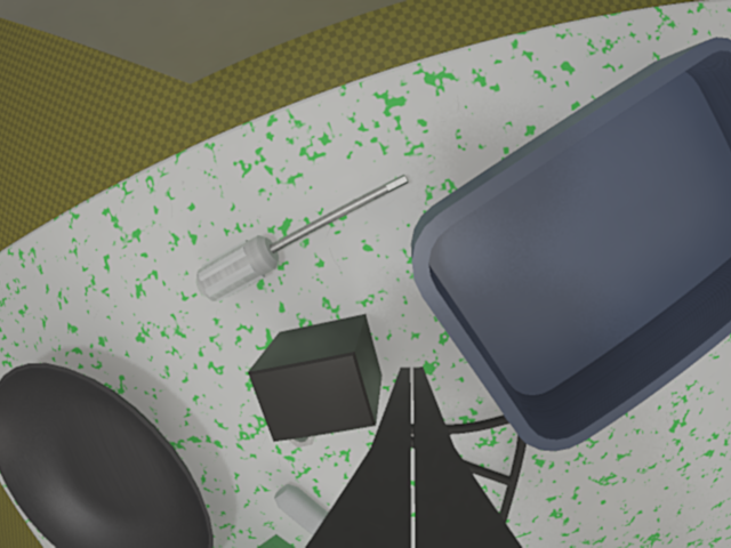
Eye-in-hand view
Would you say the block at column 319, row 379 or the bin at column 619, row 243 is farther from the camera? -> The bin.
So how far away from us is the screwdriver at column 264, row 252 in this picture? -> About 220 mm.
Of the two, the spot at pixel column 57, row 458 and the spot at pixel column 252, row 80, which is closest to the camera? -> The spot at pixel column 57, row 458.
